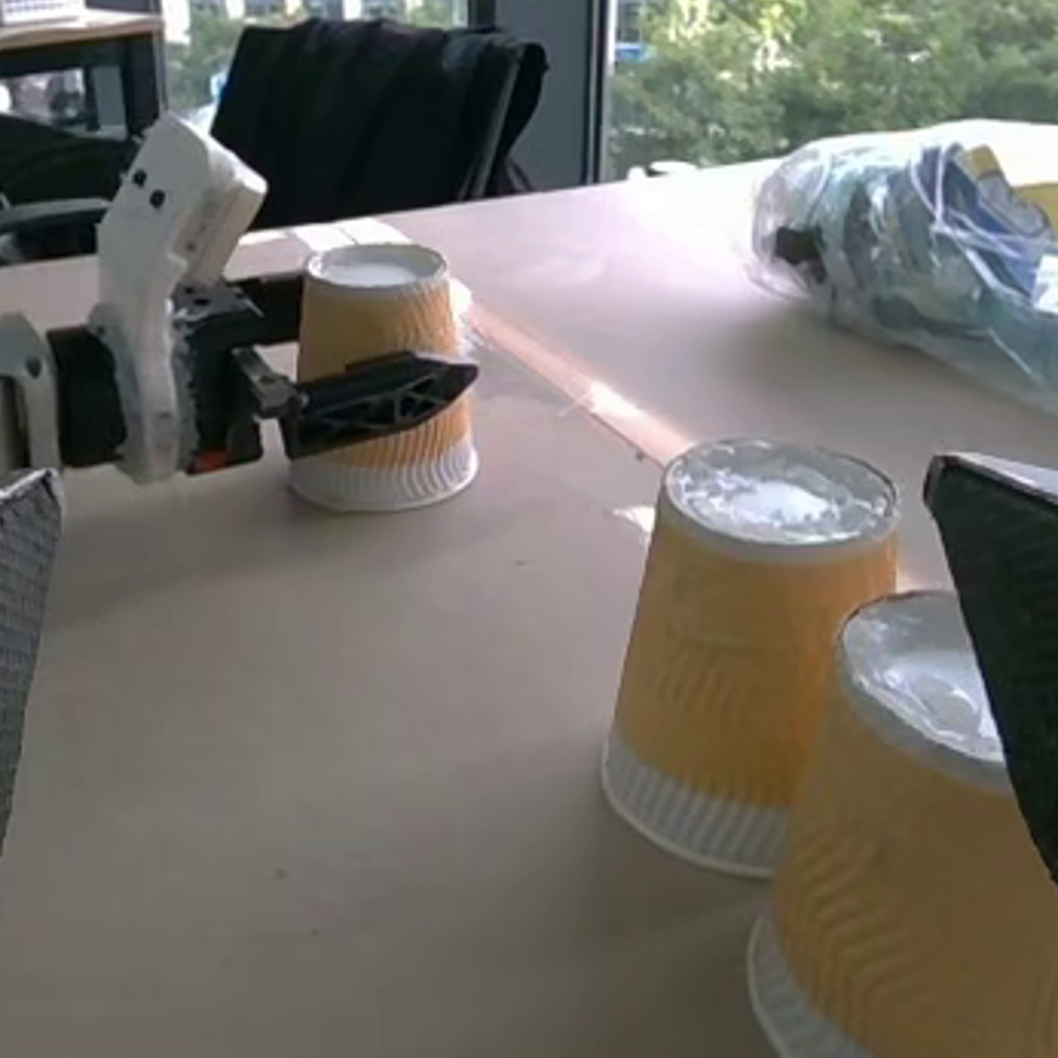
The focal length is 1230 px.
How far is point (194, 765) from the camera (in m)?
0.33
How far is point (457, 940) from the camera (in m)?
0.28
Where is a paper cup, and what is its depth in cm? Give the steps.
Position in the image: (772, 536)
Edge pixels: (709, 864), (796, 448)
Apparent size = √((796 − 709)² + (864 − 448)²) = 425 px
True size ≈ 10.2 cm
Depth = focal length × true size / apparent size = 1230 × 10.2 / 425 = 29.5 cm
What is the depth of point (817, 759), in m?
0.24
